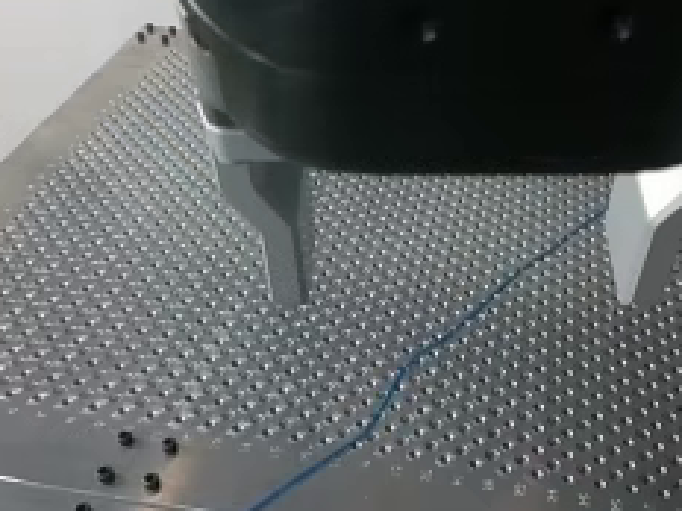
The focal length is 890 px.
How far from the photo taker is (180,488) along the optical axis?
0.56 m

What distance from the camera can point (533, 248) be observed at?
775 mm

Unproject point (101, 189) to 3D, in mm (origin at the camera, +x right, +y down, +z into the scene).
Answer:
(-222, -61, 846)

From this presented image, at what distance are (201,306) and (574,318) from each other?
0.29 metres

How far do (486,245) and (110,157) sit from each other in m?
0.38

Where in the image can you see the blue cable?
(410, 365)

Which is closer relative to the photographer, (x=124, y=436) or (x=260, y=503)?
(x=260, y=503)

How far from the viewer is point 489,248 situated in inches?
30.50

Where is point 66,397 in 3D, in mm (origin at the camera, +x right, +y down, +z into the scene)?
(-188, 98, 627)

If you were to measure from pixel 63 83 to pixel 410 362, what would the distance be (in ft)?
4.42

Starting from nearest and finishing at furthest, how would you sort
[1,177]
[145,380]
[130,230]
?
[145,380], [130,230], [1,177]

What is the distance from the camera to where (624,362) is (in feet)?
2.15

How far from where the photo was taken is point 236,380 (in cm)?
64.0

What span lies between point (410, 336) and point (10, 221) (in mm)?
373

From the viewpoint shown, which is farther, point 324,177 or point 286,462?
point 324,177

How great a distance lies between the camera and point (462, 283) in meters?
0.73

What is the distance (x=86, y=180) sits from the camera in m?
0.86

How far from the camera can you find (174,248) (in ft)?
2.53
